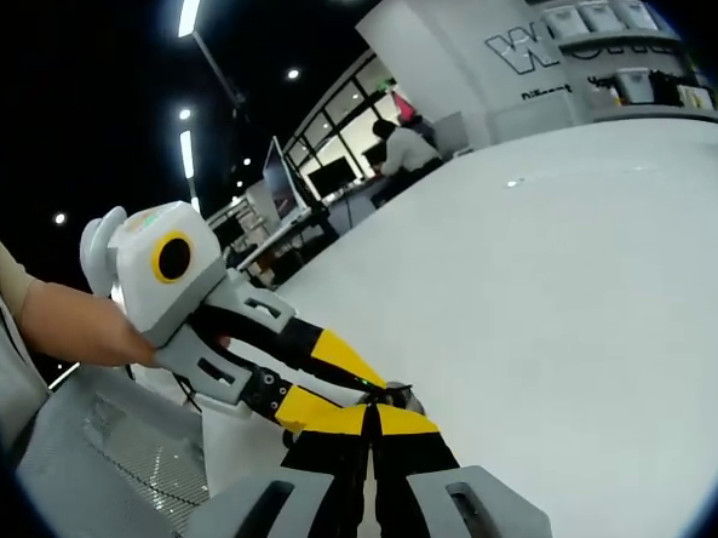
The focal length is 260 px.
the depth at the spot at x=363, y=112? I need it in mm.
3143 millimetres

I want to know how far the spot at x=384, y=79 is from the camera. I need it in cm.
262.7 centimetres

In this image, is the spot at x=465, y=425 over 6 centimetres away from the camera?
yes

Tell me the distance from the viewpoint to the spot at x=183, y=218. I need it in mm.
114 millimetres

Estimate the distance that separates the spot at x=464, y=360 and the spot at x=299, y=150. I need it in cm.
486.0 centimetres

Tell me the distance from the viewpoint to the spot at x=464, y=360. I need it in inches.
5.8 inches

